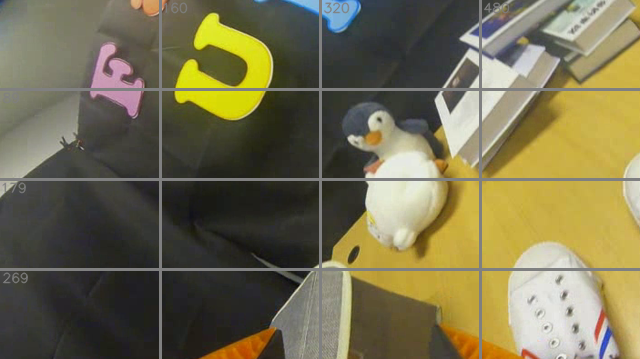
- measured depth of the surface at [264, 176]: 94.5 centimetres.
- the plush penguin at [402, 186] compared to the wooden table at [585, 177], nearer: The wooden table.
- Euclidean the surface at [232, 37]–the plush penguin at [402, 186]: 65.8 centimetres.
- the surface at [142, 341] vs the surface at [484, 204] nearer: The surface at [484, 204].
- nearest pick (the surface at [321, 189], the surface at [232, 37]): The surface at [232, 37].
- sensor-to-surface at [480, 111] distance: 35.8 centimetres.
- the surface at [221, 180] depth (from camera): 98.9 centimetres.
